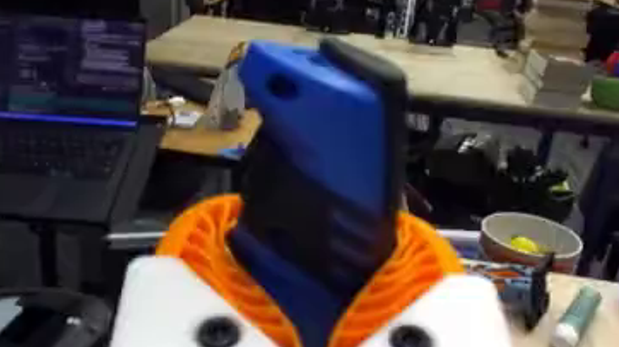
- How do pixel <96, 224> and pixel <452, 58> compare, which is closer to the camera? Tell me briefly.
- Comparing pixel <96, 224> with pixel <452, 58>, the nearer to the camera is pixel <96, 224>.
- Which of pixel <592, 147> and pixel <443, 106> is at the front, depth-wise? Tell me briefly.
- Out of pixel <592, 147> and pixel <443, 106>, closest to the camera is pixel <443, 106>.
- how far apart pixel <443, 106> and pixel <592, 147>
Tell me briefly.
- The distance separating pixel <443, 106> and pixel <592, 147> is roughly 7.3 feet.
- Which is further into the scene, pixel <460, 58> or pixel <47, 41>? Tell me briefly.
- For pixel <460, 58> versus pixel <47, 41>, the deeper object is pixel <460, 58>.
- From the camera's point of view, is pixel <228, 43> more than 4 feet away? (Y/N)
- Y
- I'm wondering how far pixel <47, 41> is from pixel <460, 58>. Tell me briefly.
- The real-world distance between pixel <460, 58> and pixel <47, 41> is approximately 6.3 feet.
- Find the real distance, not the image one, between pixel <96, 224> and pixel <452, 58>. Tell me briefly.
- The real-world distance between pixel <96, 224> and pixel <452, 58> is approximately 6.6 feet.
